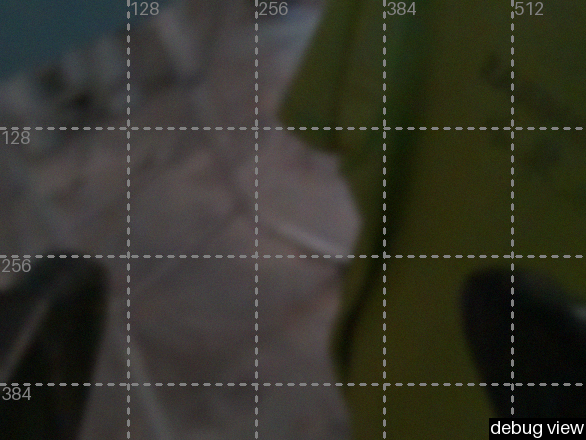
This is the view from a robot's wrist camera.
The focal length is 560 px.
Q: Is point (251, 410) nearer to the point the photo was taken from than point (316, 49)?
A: No.
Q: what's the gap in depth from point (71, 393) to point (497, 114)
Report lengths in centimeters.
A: 25.0 cm.
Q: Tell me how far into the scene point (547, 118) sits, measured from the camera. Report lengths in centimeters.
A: 31.0 cm.
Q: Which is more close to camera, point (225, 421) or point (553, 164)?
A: Point (553, 164).
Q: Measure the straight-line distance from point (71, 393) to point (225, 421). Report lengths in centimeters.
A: 86.0 cm.
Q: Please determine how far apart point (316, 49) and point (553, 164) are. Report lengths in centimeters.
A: 16.8 cm.
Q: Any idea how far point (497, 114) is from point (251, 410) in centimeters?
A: 69.9 cm.
